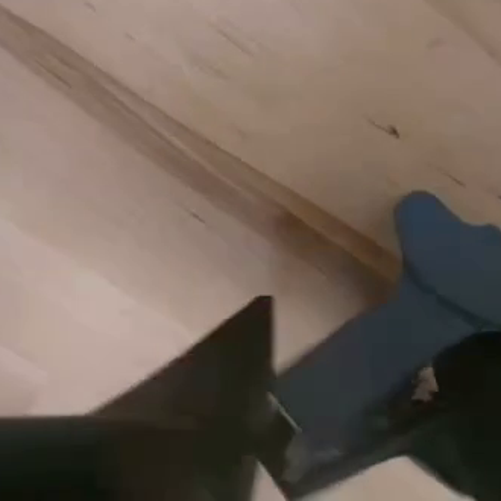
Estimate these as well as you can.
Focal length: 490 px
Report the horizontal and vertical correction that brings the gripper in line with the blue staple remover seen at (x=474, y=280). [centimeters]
Right: 1.9 centimetres / up: 1.6 centimetres.
